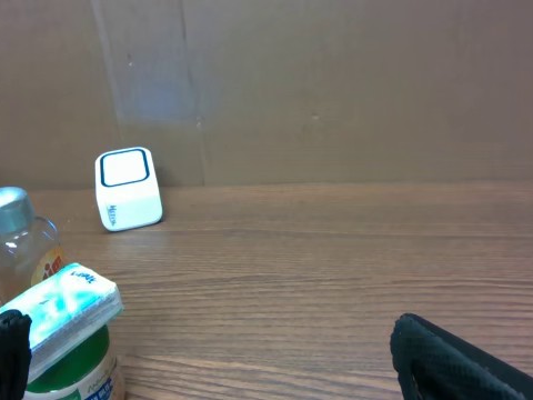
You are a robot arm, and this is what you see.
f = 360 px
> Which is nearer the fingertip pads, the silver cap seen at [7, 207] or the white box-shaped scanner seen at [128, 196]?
the silver cap
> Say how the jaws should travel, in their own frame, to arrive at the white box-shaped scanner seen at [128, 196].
left 135 mm; down 141 mm; forward 400 mm
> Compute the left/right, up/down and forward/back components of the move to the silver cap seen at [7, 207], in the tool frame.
left 153 mm; down 41 mm; forward 157 mm
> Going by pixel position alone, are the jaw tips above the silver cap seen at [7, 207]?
no
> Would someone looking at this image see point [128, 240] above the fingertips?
yes
